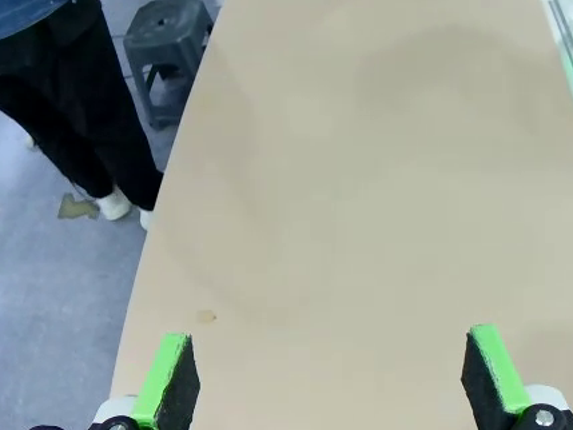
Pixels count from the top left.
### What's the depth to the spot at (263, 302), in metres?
About 0.565 m from the camera.

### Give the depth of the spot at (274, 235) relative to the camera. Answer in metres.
Depth: 0.604 m.

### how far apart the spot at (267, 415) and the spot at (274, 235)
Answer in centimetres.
Around 22.0 cm, point to point.

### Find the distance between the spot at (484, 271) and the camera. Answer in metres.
The depth is 0.541 m.

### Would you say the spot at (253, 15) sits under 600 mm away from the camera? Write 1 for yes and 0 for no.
0

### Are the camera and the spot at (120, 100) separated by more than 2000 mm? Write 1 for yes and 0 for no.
0

